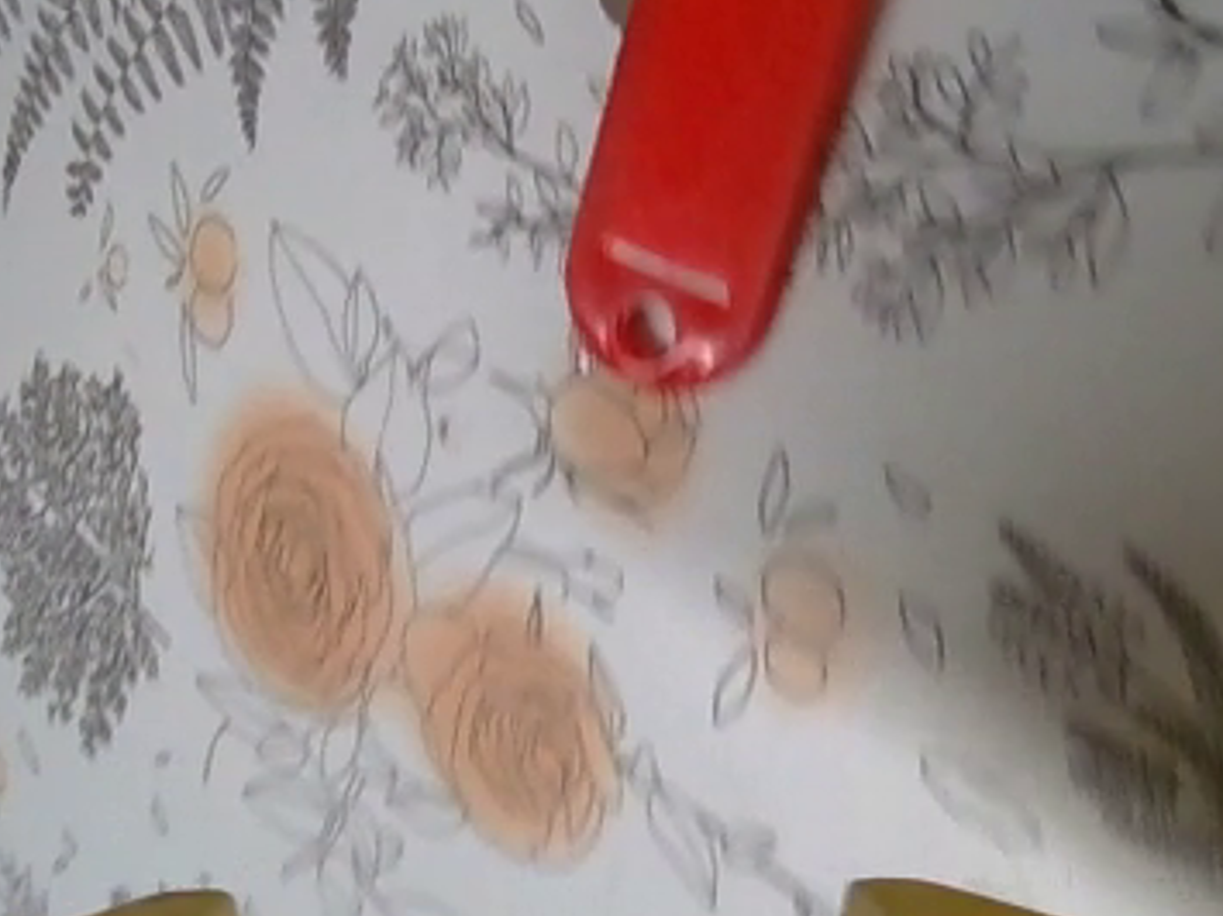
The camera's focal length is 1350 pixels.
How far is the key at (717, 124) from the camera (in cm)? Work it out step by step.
Physical span: about 2.1 cm
Edge pixels: (612, 89), (828, 161)
Span in the image = sqrt((828 - 612)^2 + (161 - 89)^2) = 228 px
Distance from the camera = focal length * physical span / span in the image = 1350 * 2.1 / 228 = 12.4 cm
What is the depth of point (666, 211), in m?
0.124
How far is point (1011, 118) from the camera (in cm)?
10.9
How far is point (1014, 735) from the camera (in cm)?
11.2
